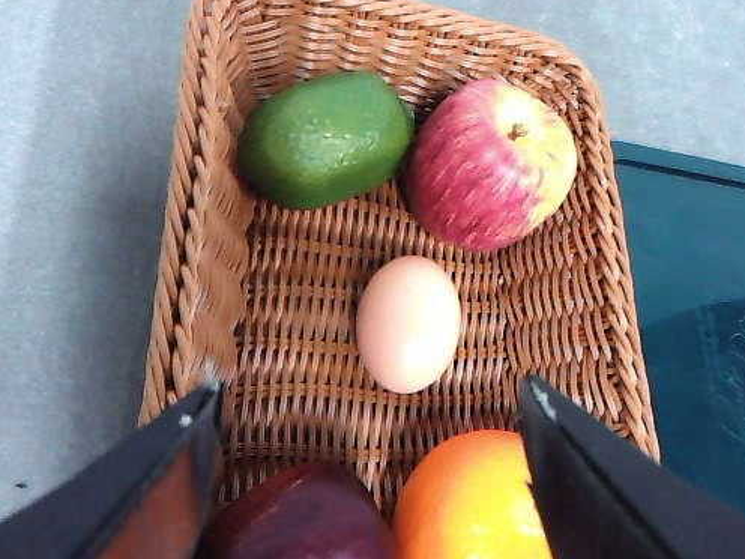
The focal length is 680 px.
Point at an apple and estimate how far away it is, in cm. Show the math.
Pixel: (493, 163)
Edge pixels: (442, 239), (536, 98)
Size in the image = √((536 − 442)² + (239 − 98)²) = 169 px
Actual size ≈ 7.6 cm
Distance = focal length × actual size ÷ size in the image = 680 × 7.6 ÷ 169 = 30.6 cm
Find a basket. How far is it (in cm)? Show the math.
Pixel: (256, 311)
Edge pixels: (391, 500), (450, 9)
Size in the image = √((450 − 391)² + (500 − 9)²) = 495 px
Actual size ≈ 22.3 cm
Distance = focal length × actual size ÷ size in the image = 680 × 22.3 ÷ 495 = 30.6 cm
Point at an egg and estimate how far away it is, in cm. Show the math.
Pixel: (407, 323)
Edge pixels: (409, 256), (409, 392)
Size in the image = 392 − 256 = 136 px
Actual size ≈ 5.7 cm
Distance = focal length × actual size ÷ size in the image = 680 × 5.7 ÷ 136 = 28.5 cm
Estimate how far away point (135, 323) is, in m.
0.286
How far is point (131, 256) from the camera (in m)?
0.296
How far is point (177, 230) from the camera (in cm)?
24.0
